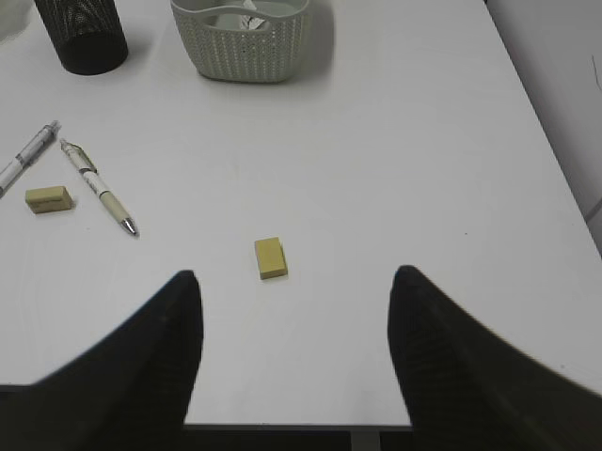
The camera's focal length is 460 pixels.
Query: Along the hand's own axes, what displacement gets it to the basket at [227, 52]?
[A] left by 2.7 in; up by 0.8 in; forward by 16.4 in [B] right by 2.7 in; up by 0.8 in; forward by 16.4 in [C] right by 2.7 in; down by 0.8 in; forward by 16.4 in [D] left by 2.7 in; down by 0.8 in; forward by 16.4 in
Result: A
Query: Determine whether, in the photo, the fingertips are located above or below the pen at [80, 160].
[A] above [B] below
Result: B
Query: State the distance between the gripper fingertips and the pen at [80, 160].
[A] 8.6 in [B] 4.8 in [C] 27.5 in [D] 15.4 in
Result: D
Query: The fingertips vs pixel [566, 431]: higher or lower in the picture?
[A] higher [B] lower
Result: A
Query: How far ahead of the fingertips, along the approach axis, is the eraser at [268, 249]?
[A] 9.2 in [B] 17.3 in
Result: A
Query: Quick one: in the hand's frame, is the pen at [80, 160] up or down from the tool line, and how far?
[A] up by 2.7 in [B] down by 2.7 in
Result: B
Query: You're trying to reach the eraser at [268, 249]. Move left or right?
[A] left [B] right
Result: A
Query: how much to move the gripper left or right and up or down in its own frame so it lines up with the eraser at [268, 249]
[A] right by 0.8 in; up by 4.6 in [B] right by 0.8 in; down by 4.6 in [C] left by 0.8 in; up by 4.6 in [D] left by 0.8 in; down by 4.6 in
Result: D
